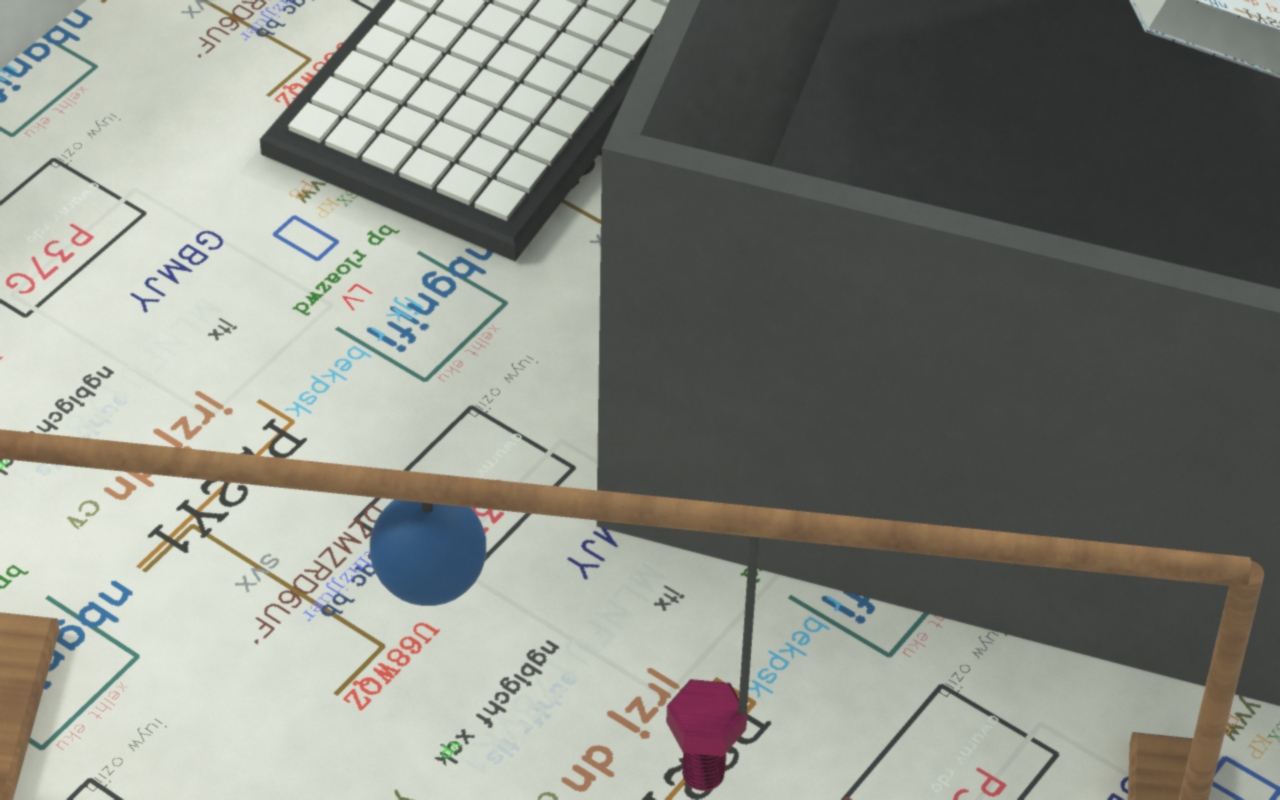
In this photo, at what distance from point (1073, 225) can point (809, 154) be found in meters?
0.121

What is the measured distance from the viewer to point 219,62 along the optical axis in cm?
163.1

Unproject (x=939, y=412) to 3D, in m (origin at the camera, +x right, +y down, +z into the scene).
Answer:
(0.112, 0.005, 1.343)

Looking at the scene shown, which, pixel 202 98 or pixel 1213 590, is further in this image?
pixel 202 98

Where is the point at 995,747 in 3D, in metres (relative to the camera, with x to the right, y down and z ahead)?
(0.138, 0.135, 1.395)

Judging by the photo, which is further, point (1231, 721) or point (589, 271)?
point (589, 271)

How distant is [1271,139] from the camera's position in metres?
1.607

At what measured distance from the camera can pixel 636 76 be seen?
51.86 inches

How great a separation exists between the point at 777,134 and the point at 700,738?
1.314ft

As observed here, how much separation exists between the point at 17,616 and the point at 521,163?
1.025 feet

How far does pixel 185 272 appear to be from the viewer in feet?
5.078

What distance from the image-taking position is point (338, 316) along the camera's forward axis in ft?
5.029

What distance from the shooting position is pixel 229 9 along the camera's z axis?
5.425 feet

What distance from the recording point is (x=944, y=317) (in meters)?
1.303

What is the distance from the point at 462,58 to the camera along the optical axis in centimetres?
161.5

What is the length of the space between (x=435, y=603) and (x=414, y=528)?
1.14 inches

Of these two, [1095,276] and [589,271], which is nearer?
[1095,276]
